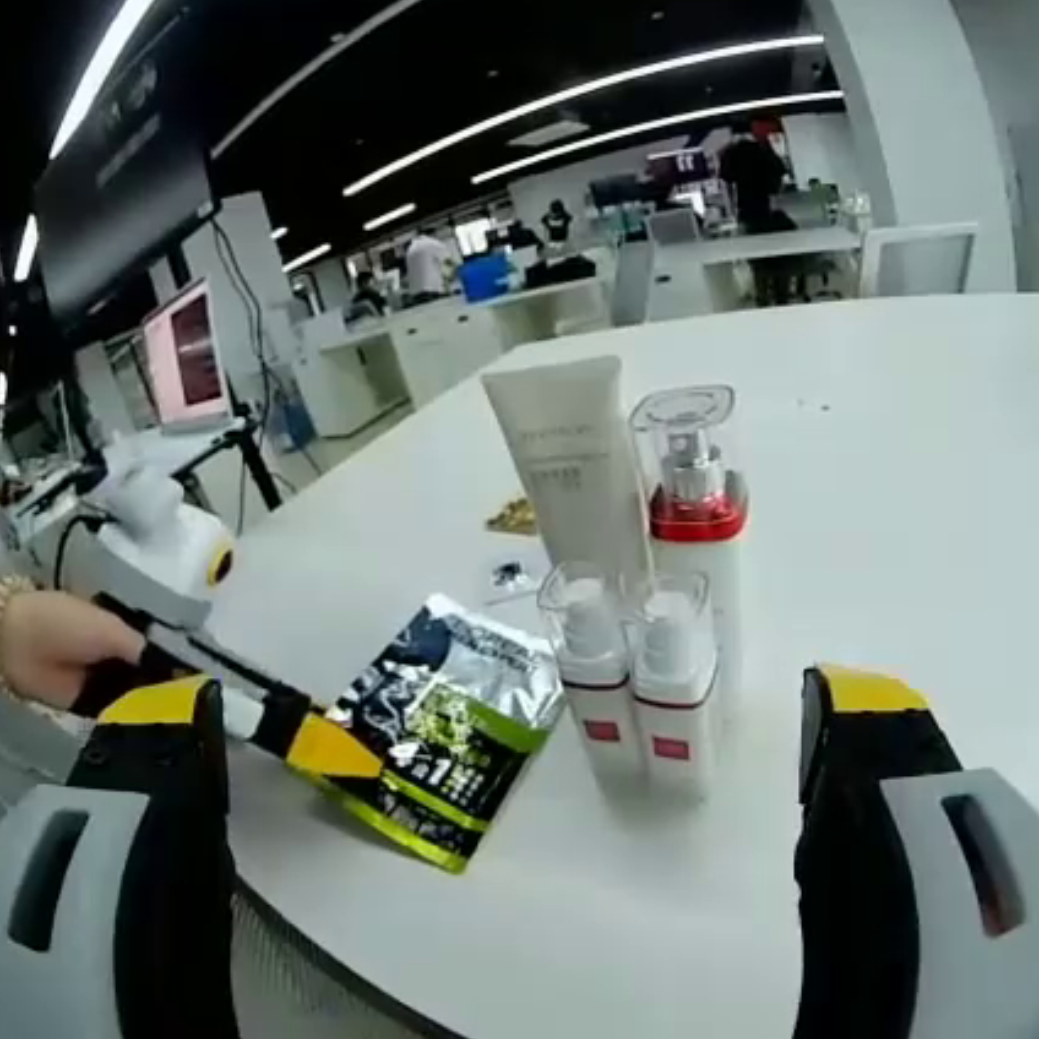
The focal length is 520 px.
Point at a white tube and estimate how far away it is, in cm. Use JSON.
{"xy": [557, 410], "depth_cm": 20.6}
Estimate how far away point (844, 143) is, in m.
3.775
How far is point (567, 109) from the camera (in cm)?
442.8
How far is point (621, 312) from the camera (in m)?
2.182
